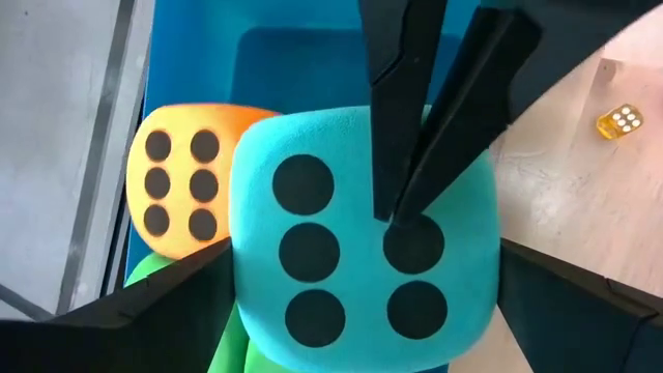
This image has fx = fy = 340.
Were the orange die at x=623, y=120 swapped with the teal die at x=367, y=294, would the orange die at x=623, y=120 move toward the right side of the frame?
Answer:
no
To nest the orange die at x=623, y=120 onto the teal die at x=367, y=294, which horizontal direction must the orange die at x=623, y=120 move as the camera sees it: left or right?
Answer:
left
